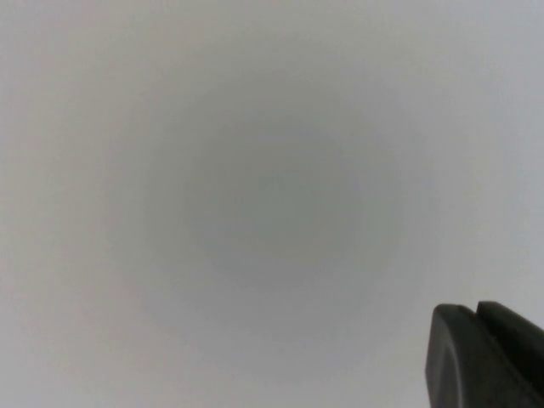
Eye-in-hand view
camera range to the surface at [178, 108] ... 11.1 in
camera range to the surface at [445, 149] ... 11.5 in
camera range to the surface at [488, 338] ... 3.7 in
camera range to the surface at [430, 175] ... 11.5 in
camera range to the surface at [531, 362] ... 3.5 in
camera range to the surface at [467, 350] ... 3.5 in
